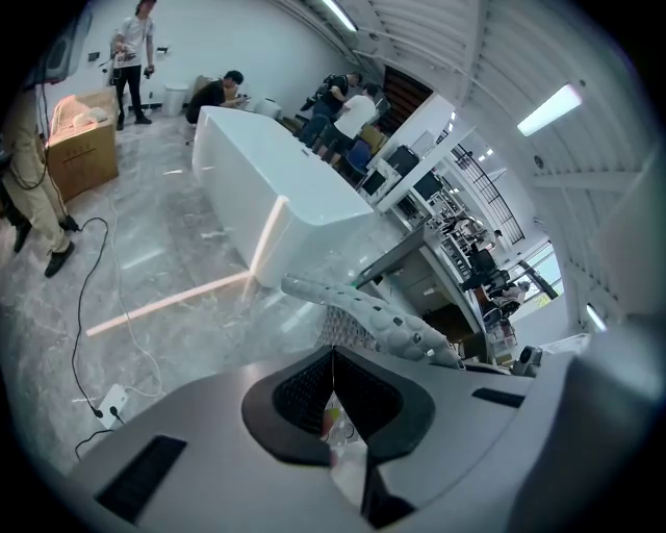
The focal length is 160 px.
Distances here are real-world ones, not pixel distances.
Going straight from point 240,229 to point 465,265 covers 374 centimetres.
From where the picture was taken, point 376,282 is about 127 centimetres away.
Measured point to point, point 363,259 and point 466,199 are 346 centimetres apart.
